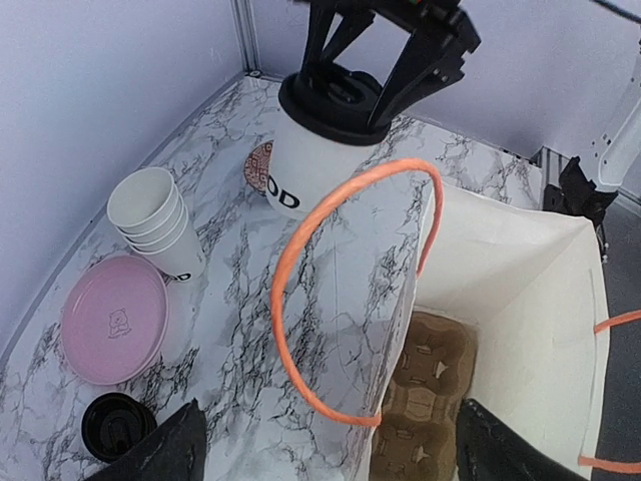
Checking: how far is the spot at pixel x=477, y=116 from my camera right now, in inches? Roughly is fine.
25 in.
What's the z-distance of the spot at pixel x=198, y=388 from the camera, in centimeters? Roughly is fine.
39 cm.
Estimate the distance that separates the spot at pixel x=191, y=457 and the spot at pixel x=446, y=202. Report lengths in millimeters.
191 mm.
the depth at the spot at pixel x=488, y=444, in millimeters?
68 mm.
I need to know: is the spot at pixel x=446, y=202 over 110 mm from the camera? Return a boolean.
True
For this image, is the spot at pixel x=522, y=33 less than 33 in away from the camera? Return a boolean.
True
